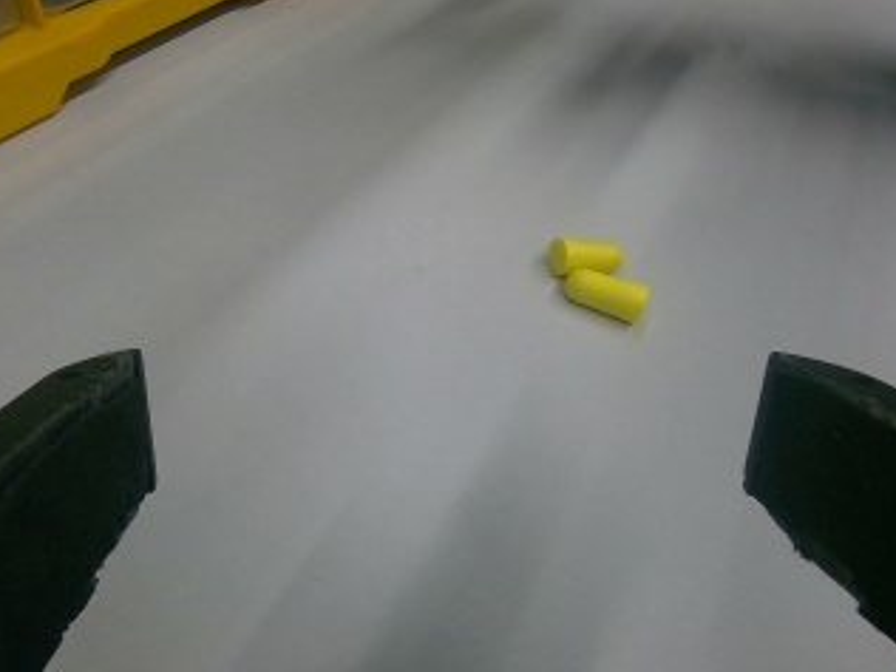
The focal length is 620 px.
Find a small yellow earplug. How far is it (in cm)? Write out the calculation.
Location: (616, 296)
Opposite edges: (565, 284), (645, 306)
Span in the image = √((645 - 565)² + (306 - 284)²) = 83 px
Real span ≈ 2.5 cm
Distance from the camera = focal length × real span / span in the image = 620 × 2.5 / 83 = 18.7 cm
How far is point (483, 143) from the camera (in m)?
0.25
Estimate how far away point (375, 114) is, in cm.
25.3
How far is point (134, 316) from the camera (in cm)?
17.6
